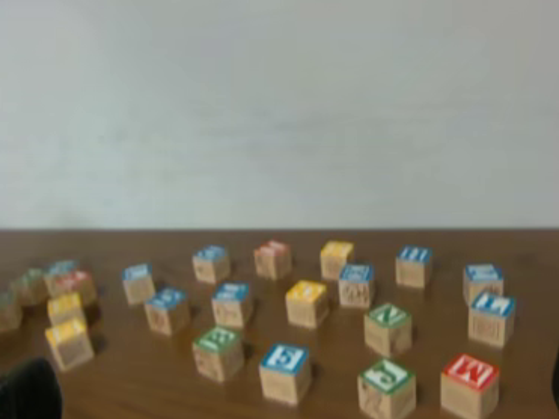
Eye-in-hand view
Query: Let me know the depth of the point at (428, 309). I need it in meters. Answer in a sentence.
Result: In this image, the depth of the point at (428, 309) is roughly 0.463 meters.
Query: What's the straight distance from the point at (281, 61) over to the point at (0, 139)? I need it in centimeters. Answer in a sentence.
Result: The segment joining the point at (281, 61) and the point at (0, 139) has a length of 45.5 centimeters.
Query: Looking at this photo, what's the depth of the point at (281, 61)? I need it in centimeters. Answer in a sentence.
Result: In camera coordinates, the point at (281, 61) has a depth of 59.2 centimeters.
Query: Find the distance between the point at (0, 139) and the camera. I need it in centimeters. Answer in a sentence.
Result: Along the camera's viewing axis, the point at (0, 139) is 74.4 centimeters out.
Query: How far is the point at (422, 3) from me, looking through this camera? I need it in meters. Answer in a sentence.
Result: The depth of the point at (422, 3) is 0.529 meters.
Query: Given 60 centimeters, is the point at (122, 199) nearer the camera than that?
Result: No
